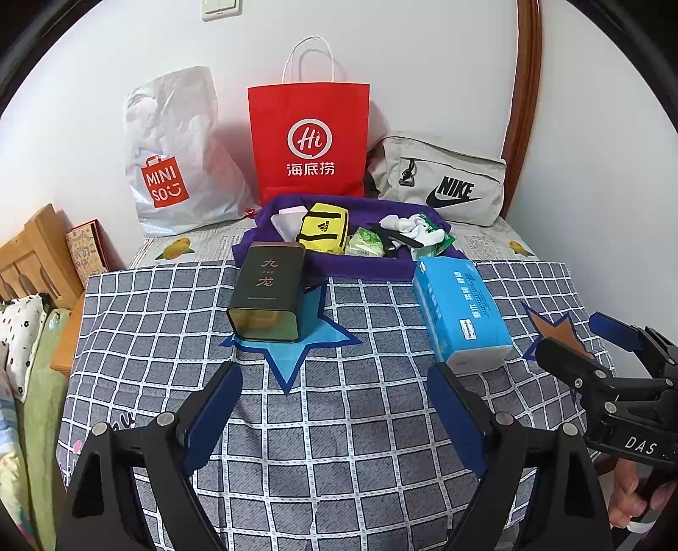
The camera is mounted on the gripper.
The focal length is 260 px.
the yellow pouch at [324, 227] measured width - 0.077 metres.
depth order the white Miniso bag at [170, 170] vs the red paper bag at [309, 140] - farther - The red paper bag.
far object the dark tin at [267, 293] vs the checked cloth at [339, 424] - The dark tin.
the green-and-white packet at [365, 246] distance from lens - 0.398 metres.
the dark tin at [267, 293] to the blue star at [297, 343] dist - 0.073 metres.
